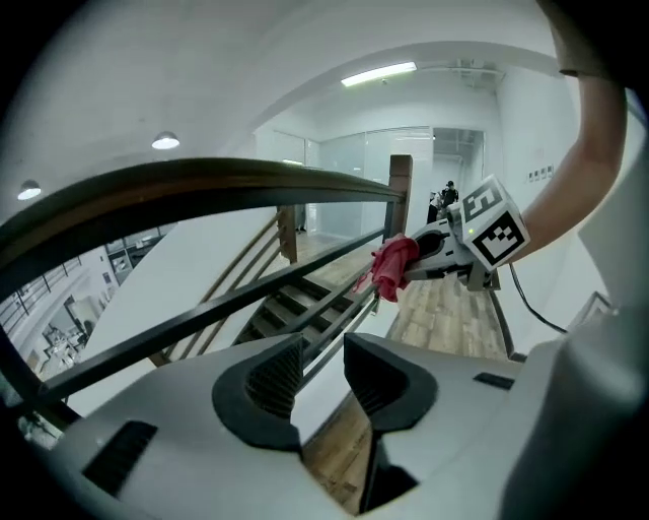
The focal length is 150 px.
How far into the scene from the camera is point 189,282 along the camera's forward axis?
127.7 cm

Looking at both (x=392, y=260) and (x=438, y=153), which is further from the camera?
(x=438, y=153)

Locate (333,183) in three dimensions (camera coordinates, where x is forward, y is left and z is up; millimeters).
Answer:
(337, -14, 182)

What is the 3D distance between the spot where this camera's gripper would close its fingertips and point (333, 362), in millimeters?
882

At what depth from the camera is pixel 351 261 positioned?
2.478 meters

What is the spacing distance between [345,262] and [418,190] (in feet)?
6.278

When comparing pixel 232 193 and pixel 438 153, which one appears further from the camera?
pixel 438 153

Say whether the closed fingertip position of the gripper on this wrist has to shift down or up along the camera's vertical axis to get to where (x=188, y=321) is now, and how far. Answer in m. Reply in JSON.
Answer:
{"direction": "down", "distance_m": 0.040}

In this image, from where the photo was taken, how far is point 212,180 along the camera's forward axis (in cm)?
15.2

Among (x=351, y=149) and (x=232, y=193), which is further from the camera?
(x=351, y=149)

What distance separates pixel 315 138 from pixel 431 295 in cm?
415.9

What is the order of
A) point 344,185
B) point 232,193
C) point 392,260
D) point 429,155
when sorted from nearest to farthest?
point 232,193, point 392,260, point 344,185, point 429,155

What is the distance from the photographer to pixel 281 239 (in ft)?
6.870

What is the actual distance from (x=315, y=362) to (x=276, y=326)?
50.57 inches

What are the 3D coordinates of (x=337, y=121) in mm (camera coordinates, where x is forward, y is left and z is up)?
(2884, -234, 3295)

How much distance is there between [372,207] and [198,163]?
11.177 ft

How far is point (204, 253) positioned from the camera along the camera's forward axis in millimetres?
1353

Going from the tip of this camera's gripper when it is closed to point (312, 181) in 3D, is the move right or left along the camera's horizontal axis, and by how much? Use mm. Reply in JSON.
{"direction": "left", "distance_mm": 37}

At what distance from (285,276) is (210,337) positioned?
2.002 metres

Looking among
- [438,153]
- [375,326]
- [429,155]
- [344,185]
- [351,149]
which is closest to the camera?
[344,185]

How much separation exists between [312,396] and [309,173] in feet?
3.022

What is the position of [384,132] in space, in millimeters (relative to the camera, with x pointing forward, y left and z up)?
(2414, -1136, 2545)

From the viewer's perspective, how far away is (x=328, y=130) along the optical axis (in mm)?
3120

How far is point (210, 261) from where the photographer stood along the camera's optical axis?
4.652 ft

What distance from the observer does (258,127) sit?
204.8cm

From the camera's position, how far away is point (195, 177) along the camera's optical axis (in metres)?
0.135

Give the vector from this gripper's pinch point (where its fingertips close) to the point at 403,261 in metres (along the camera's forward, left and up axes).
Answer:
(0.116, -0.110, 0.053)
